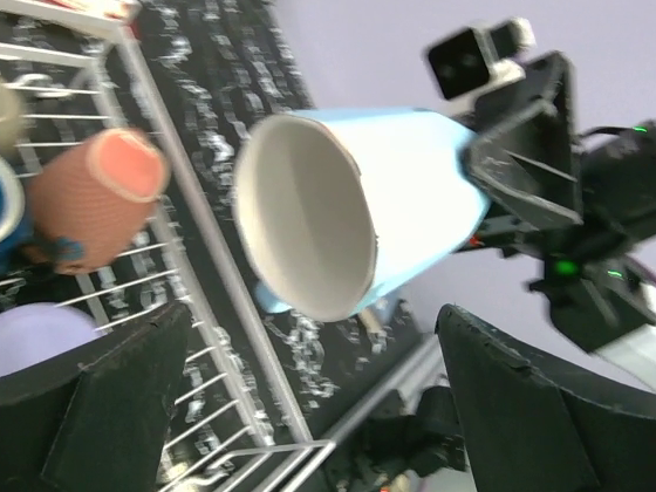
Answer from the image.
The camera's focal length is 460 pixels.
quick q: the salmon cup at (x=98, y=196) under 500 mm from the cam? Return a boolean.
True
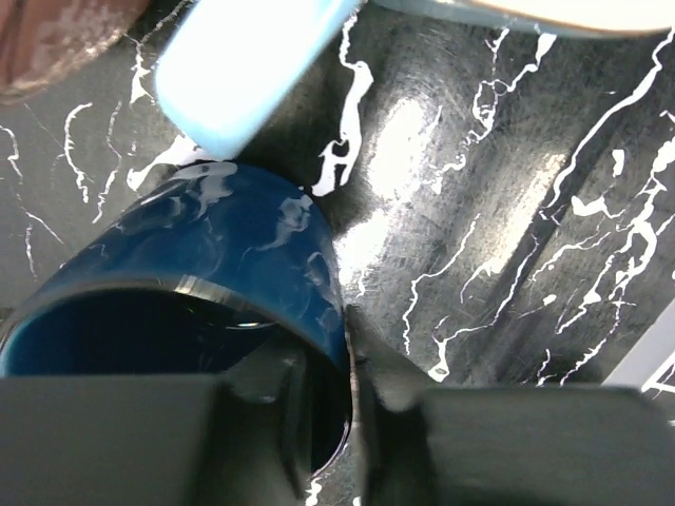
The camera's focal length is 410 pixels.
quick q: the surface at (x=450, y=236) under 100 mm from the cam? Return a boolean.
False
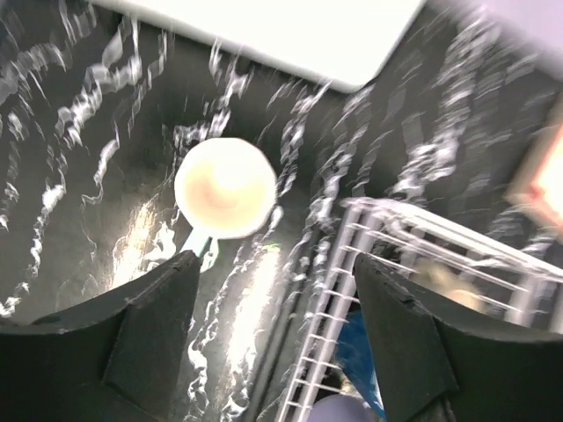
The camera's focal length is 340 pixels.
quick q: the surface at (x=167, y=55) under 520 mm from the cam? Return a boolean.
True
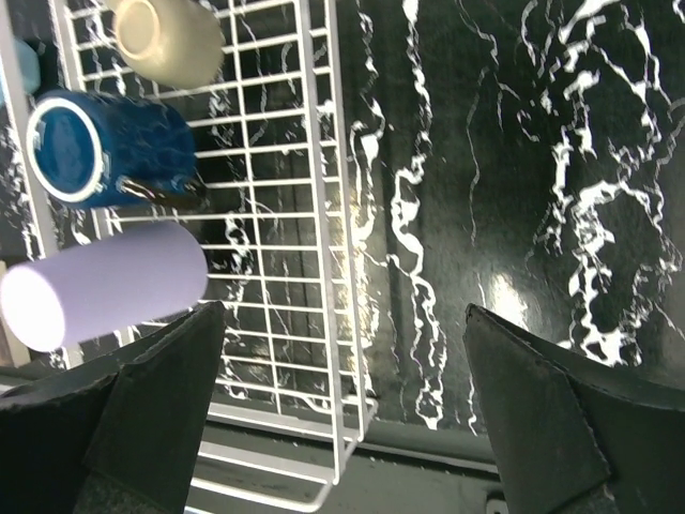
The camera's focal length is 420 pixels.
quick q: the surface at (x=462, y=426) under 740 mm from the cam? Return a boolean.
True
